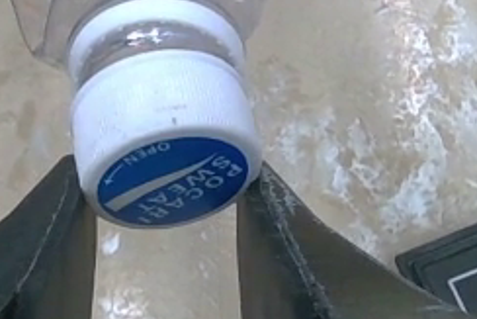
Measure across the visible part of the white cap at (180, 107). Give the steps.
True size ≈ 2.8 cm
Edge pixels: (73, 127), (244, 96)
Size in the image = sqrt((244 - 73)^2 + (127 - 96)^2) = 174 px
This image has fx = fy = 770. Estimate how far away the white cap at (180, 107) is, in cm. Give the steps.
Depth = focal length * true size / size in the image = 770 * 2.8 / 174 = 12.4 cm
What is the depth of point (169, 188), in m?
0.122
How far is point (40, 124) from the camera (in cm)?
36.6
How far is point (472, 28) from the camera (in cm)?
34.2
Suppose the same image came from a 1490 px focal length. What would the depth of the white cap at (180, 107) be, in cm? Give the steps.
Depth = focal length * true size / size in the image = 1490 * 2.8 / 174 = 24.0 cm
